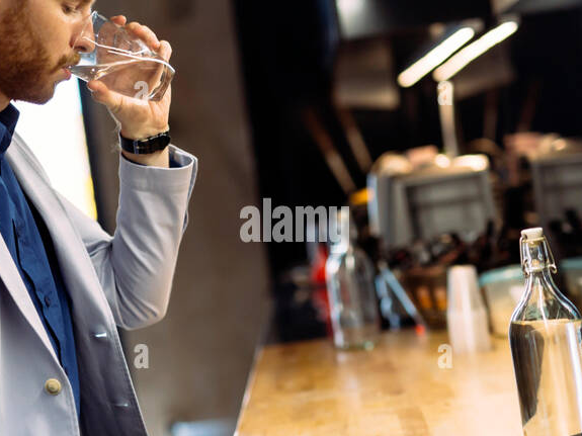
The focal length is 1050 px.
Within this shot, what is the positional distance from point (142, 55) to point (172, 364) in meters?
4.04

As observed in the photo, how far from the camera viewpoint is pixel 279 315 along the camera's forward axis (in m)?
3.62

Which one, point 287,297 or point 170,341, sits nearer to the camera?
point 287,297

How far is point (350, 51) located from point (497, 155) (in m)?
0.94

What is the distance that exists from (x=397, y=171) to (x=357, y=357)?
3.75 feet

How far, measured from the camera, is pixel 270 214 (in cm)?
579

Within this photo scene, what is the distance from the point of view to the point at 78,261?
1632 millimetres

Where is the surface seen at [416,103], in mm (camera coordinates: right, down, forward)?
(664, -602, 5588)

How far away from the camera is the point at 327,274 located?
8.85 ft

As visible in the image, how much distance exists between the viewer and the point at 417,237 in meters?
3.34

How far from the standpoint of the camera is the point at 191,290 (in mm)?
5645

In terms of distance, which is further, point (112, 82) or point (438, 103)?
point (438, 103)

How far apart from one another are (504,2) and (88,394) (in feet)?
5.46

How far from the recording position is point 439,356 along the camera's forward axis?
7.48 ft

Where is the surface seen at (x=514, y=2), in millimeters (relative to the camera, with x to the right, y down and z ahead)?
(551, -529, 2616)

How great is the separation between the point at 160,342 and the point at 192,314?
23cm

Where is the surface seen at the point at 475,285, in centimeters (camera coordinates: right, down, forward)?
(40, 15, 229)

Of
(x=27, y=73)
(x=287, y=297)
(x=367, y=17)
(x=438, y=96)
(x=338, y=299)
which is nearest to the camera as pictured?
(x=27, y=73)

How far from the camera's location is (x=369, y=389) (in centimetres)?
202

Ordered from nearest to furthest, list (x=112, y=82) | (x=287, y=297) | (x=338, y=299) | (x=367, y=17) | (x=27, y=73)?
(x=27, y=73), (x=112, y=82), (x=338, y=299), (x=367, y=17), (x=287, y=297)

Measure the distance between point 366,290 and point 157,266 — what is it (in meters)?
0.94

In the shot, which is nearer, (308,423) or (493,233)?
(308,423)

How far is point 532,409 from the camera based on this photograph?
128 centimetres
